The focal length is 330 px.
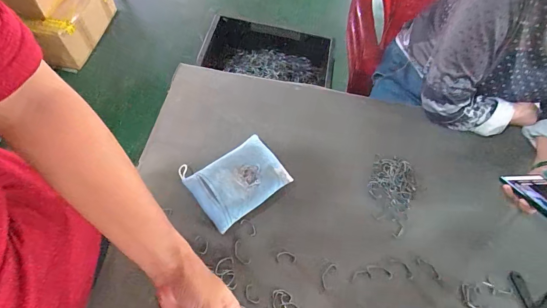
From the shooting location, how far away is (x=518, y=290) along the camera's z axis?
599 millimetres

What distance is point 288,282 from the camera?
0.550 metres

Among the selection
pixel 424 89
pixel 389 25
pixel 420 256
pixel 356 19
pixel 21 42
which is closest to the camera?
pixel 21 42

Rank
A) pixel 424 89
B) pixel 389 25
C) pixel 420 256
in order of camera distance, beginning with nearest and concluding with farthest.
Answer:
pixel 420 256 → pixel 424 89 → pixel 389 25

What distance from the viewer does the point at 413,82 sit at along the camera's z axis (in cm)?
86.1

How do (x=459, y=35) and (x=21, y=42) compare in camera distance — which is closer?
(x=21, y=42)

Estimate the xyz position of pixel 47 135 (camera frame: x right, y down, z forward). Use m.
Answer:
(-0.201, -0.016, 0.296)

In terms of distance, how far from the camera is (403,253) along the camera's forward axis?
0.597 m

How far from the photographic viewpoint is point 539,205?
1.867ft

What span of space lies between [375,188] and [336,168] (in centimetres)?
8.4

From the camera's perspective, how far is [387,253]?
0.594m

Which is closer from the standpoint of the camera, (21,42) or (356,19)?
(21,42)

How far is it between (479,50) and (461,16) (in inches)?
3.76

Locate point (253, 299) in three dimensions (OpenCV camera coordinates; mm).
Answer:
(-31, 234, 535)

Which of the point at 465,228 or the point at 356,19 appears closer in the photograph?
the point at 465,228

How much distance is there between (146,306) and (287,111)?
451mm

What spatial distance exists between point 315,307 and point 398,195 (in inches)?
10.52

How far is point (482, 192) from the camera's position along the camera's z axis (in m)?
0.665

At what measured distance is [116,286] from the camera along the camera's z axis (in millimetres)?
518

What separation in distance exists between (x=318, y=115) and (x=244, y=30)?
16.34 inches

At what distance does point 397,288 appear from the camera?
1.837ft

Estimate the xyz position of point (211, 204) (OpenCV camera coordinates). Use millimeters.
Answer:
(-107, 87, 578)

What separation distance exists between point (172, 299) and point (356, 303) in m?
0.333
